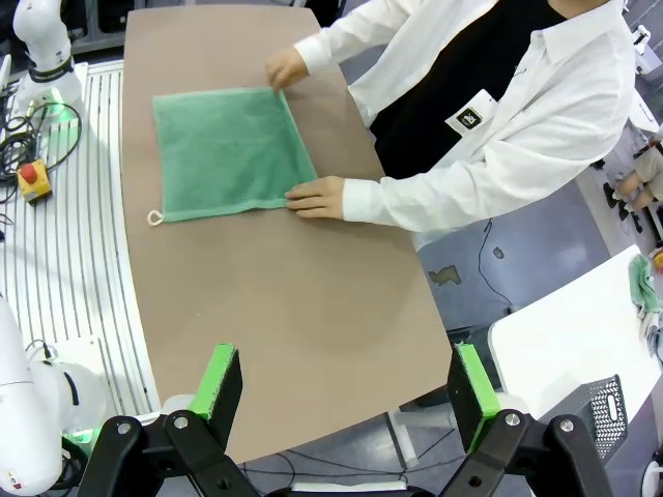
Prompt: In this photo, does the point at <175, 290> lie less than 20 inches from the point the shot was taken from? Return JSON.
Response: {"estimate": false}

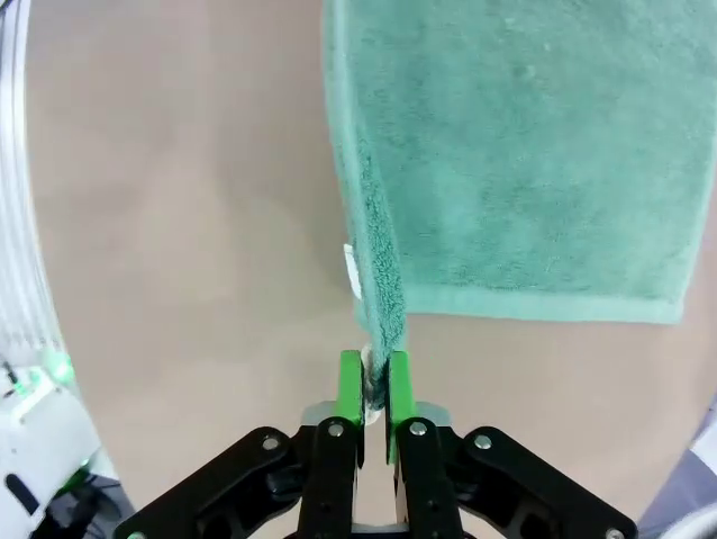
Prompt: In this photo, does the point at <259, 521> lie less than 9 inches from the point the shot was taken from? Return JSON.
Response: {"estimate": true}

